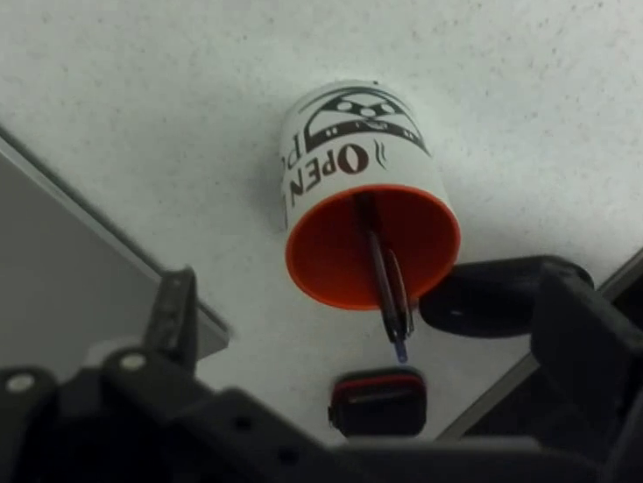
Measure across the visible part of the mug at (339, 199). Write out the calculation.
Real span ≈ 7.3 cm
Endpoints: (284, 212), (439, 176)
Span in pixels = √((439 - 284)² + (212 - 176)²) = 159 px
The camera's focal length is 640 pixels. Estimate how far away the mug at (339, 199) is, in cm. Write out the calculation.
Depth = focal length × real span / span in pixels = 640 × 7.3 / 159 = 29.4 cm
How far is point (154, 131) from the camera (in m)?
0.38
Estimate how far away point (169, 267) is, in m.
0.44
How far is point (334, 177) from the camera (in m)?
0.29
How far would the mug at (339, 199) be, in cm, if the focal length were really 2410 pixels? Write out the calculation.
Depth = focal length × real span / span in pixels = 2410 × 7.3 / 159 = 110.6 cm
